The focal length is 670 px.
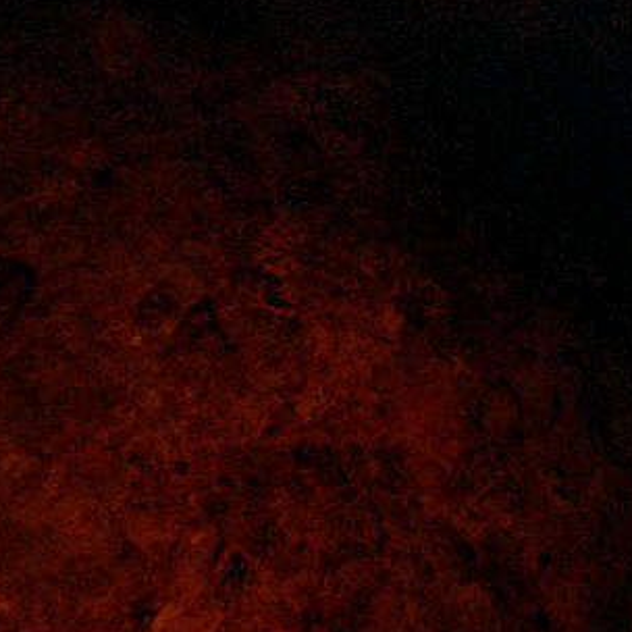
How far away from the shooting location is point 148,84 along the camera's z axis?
2868 millimetres

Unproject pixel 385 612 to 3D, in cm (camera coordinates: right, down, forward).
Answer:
(23, 96, 214)

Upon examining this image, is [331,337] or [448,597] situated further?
[331,337]

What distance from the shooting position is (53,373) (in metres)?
2.30

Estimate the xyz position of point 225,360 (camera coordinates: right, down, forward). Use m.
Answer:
(-0.31, 0.16, 2.37)

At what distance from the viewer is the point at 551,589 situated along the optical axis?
232 cm

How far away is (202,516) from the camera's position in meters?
2.15

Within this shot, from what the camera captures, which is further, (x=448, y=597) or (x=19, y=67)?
(x=19, y=67)

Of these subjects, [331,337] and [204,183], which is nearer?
[331,337]

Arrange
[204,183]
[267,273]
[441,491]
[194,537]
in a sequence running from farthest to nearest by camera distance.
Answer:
[204,183] → [267,273] → [441,491] → [194,537]

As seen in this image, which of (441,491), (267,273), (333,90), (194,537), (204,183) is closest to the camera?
(194,537)

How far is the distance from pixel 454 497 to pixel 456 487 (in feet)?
0.13

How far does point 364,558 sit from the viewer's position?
2189 millimetres

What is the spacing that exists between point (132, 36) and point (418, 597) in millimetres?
2558

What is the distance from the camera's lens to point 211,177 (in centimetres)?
271

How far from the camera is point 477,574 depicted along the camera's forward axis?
229cm

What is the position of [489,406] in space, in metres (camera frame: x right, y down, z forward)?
(0.65, 0.34, 2.44)

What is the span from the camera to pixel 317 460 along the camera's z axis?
89.5 inches

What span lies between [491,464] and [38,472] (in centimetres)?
156

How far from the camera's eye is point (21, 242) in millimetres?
2497

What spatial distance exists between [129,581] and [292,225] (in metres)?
1.40

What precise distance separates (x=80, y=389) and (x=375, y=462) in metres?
1.03

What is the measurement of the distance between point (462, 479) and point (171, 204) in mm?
1520
